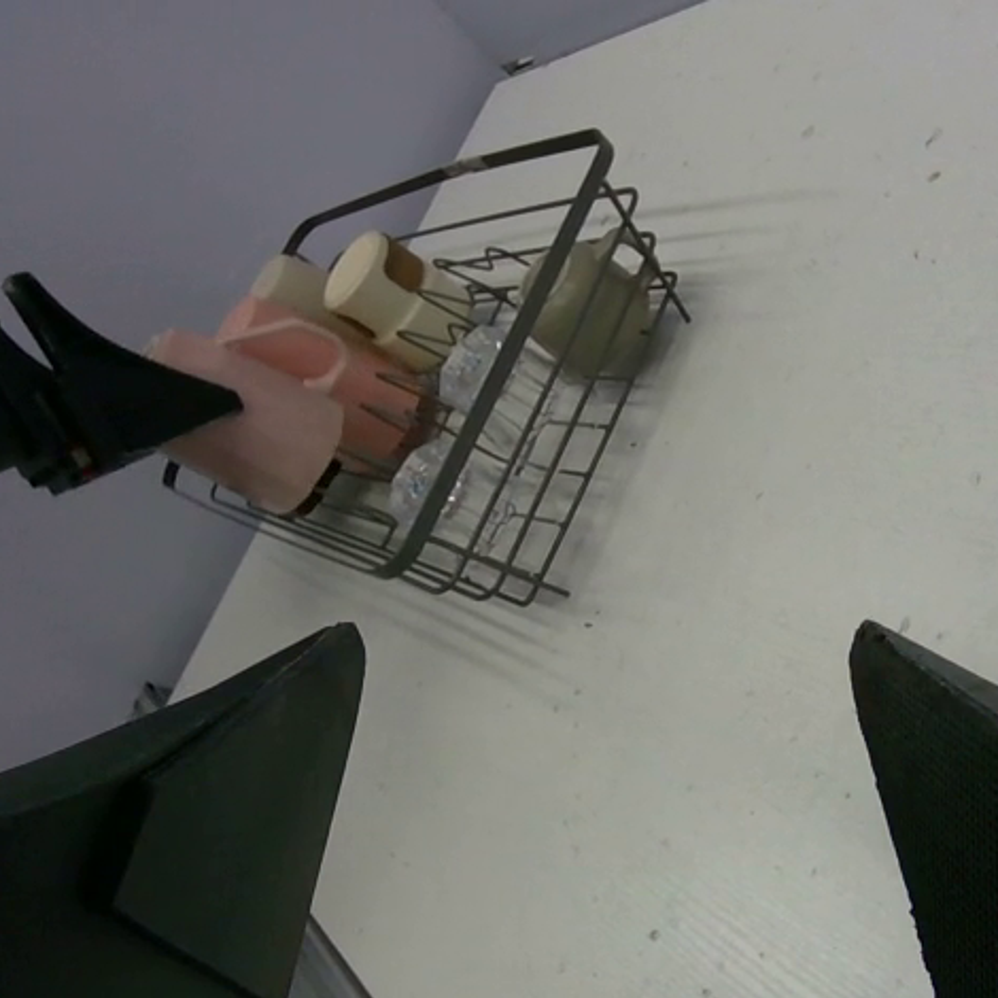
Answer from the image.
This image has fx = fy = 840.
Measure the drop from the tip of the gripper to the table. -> 196 millimetres.
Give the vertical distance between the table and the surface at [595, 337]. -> 48 millimetres.
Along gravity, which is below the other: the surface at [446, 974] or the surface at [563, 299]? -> The surface at [446, 974].
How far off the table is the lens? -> 300 millimetres.
